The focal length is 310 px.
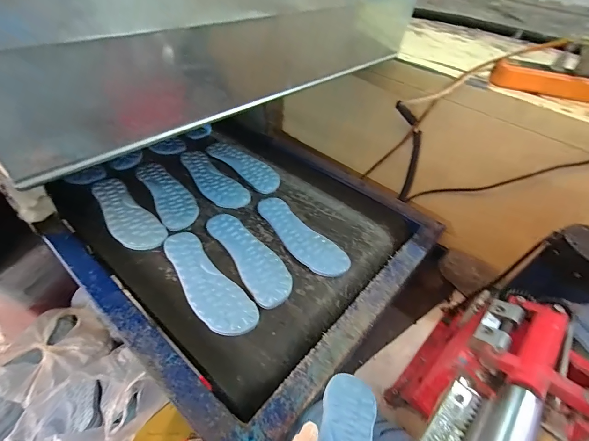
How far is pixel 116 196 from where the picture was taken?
2.166 feet

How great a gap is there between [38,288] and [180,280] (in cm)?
81.8

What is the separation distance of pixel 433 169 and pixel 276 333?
0.47 metres

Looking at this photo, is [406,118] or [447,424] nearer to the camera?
[447,424]

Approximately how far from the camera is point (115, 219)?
612mm

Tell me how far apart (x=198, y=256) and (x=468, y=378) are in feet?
1.49

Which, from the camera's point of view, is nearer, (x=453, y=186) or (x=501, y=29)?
(x=453, y=186)

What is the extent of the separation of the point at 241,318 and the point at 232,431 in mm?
151

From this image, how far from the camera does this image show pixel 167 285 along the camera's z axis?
52.5 centimetres

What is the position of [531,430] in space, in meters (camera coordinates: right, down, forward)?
(0.218, 0.193, 0.265)

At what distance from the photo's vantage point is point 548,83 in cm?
50.7

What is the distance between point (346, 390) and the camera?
0.36 metres

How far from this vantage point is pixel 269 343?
461mm

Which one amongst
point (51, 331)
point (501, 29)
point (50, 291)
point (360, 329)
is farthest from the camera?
point (50, 291)

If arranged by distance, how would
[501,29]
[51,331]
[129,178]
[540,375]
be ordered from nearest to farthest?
1. [540,375]
2. [129,178]
3. [501,29]
4. [51,331]

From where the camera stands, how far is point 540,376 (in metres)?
0.30

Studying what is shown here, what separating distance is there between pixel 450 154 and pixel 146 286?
2.063ft

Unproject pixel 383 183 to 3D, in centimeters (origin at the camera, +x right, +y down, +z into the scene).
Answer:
(21.2, -8.6, 72.9)

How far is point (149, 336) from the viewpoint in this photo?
1.474 feet

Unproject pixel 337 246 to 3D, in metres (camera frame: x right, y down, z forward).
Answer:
(0.084, 0.053, 0.592)

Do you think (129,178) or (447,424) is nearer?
(447,424)

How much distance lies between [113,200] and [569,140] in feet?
2.71

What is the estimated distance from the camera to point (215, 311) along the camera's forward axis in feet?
1.56
